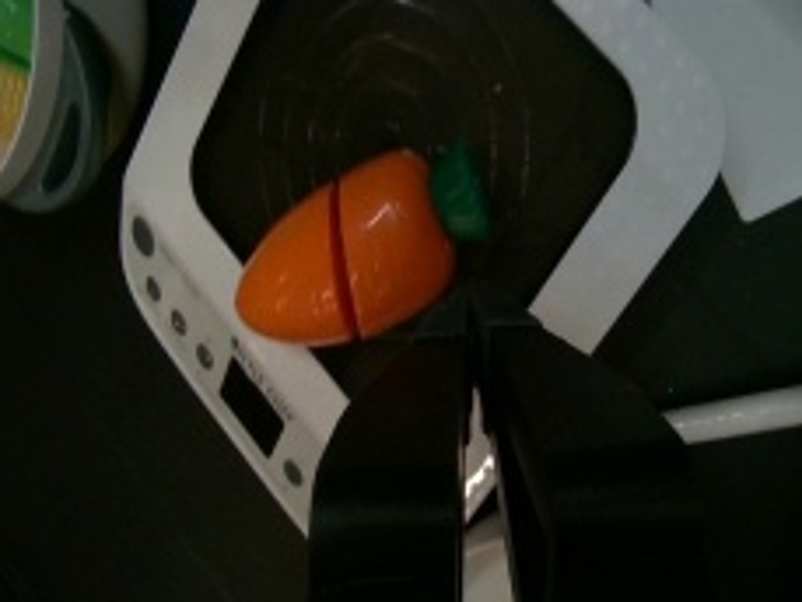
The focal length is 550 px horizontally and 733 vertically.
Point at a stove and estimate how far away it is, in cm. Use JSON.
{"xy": [243, 40], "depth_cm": 18.6}
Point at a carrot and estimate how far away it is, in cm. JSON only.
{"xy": [355, 257], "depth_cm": 16.3}
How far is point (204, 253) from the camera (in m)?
0.199
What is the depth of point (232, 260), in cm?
19.6
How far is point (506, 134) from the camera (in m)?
0.165
